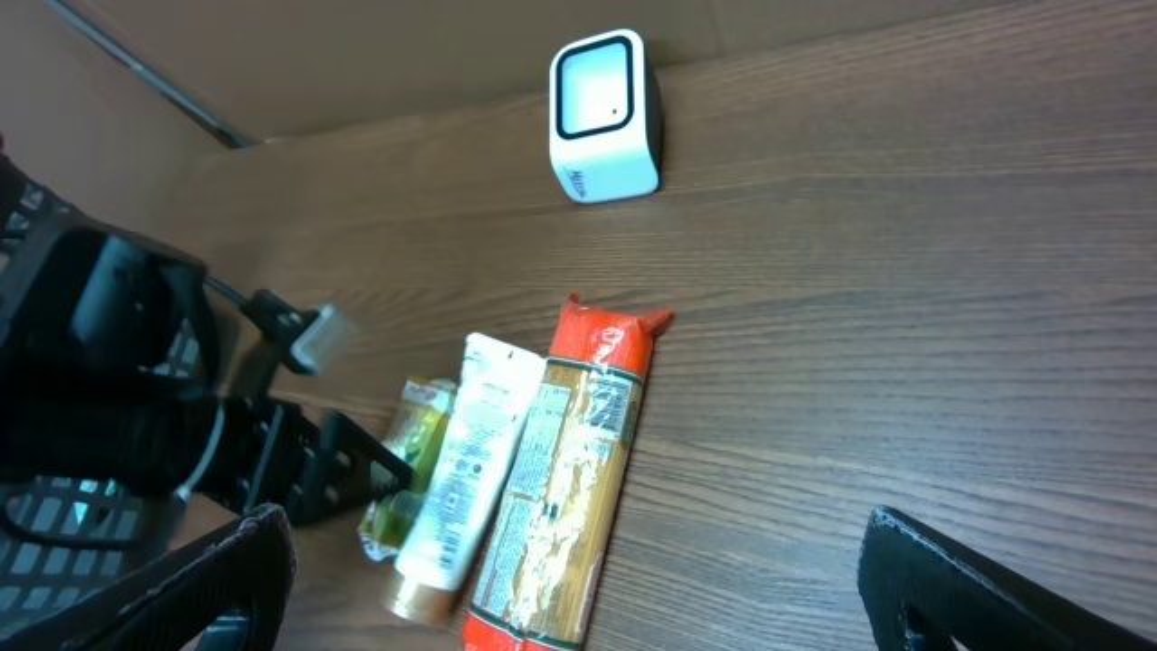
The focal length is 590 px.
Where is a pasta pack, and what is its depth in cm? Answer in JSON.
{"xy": [563, 489], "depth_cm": 39.9}
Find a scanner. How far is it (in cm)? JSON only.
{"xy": [601, 113], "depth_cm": 49.6}
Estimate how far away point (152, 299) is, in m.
0.279
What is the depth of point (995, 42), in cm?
44.5
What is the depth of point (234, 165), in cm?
91.0
